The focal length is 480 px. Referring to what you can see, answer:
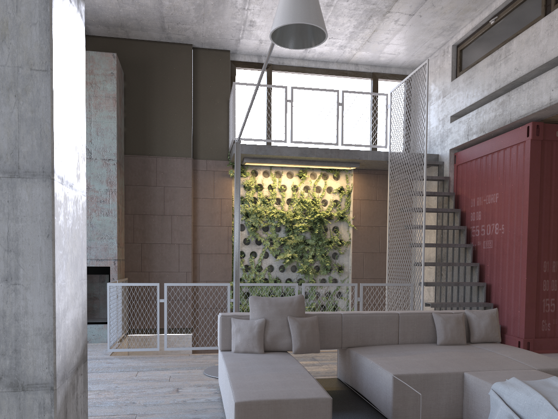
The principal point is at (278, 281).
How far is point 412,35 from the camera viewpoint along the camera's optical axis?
316 inches

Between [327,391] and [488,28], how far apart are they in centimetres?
614

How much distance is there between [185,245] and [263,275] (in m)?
1.56

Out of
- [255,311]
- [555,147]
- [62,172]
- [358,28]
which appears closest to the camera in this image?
[62,172]

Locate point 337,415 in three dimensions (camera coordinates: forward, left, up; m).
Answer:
(3.96, -0.48, -1.11)

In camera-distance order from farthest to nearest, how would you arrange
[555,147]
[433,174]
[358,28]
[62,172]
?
[433,174], [358,28], [555,147], [62,172]

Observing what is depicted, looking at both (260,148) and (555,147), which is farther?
(260,148)

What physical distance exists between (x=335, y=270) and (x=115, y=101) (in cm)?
485

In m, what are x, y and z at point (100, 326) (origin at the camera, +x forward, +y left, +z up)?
(7.57, 2.83, -0.71)

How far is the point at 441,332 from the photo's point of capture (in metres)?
4.94

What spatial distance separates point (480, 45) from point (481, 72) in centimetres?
56

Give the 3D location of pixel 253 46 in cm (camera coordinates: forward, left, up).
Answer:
(847, 45, 417)

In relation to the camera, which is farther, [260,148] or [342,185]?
[342,185]

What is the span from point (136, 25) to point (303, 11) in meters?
5.47

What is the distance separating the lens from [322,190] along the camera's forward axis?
920 cm

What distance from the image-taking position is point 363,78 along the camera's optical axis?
30.4ft

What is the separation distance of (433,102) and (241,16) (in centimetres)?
372

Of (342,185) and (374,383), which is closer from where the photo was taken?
(374,383)

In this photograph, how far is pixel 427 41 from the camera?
8.22 meters

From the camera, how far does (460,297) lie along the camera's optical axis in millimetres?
7817

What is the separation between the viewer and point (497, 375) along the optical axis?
12.3 feet

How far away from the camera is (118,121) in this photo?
7659 mm

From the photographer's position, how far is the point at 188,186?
850 cm
